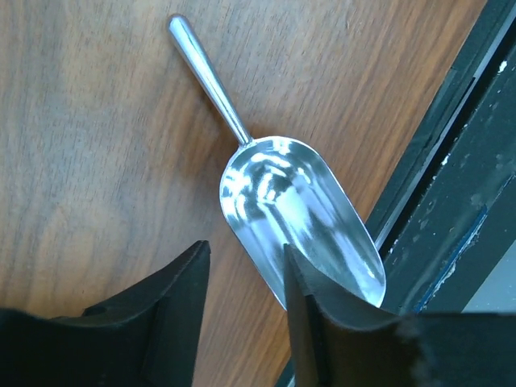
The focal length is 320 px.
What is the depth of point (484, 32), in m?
0.189
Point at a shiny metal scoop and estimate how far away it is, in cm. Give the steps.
Position in the image: (282, 197)
Opposite edges: (220, 196), (302, 143)
Size in the image = sqrt((302 - 220)^2 + (196 - 143)^2) = 98 px
Physical size ≈ 4.8 cm
Distance from the camera = focal length * physical size / size in the image = 320 * 4.8 / 98 = 15.7 cm
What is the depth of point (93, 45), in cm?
14.3
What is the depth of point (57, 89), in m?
0.147
